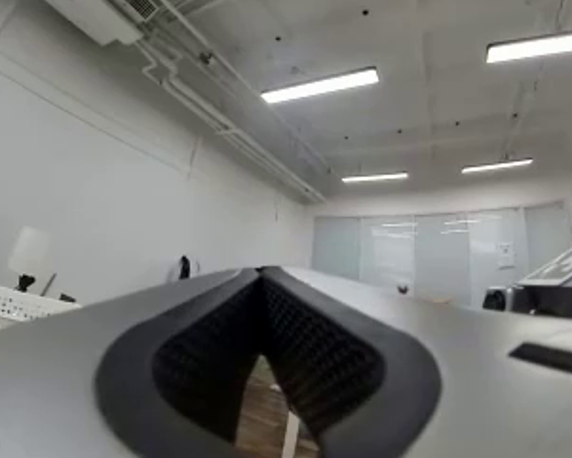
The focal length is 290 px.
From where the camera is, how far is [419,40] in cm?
254.1

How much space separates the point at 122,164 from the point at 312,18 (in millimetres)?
2460

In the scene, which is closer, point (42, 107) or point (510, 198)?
point (42, 107)

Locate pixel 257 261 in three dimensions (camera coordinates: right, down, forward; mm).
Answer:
(-461, 544, 4925)

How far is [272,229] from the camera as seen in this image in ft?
17.850

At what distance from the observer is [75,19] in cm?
155.1

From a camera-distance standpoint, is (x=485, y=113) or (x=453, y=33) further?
(x=485, y=113)

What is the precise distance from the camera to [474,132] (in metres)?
4.541

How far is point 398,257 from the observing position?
5.754 metres

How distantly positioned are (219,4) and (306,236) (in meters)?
5.503

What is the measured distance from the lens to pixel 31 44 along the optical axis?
4.773 ft

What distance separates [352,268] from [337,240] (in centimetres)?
68.6

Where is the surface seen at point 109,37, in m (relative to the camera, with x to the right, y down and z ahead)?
(-1.536, -1.545, 1.783)

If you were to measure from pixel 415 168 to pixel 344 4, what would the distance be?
4.406 m

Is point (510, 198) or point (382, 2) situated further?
point (510, 198)

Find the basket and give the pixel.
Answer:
[2,305]

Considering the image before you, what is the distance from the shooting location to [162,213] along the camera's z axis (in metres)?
3.067

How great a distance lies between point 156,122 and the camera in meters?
2.847
